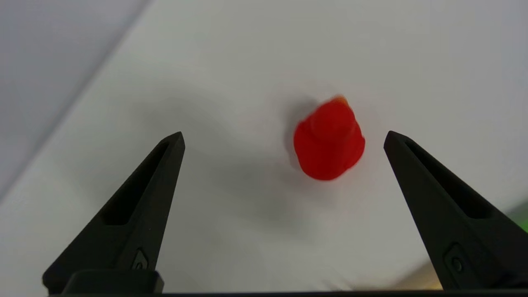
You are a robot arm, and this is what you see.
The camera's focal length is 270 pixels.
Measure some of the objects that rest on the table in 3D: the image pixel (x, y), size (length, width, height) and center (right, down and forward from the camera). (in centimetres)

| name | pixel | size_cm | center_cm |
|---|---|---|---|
| red rubber duck | [330, 141] | [4.4, 4.3, 3.6] | [4.3, -0.2, 17.8] |

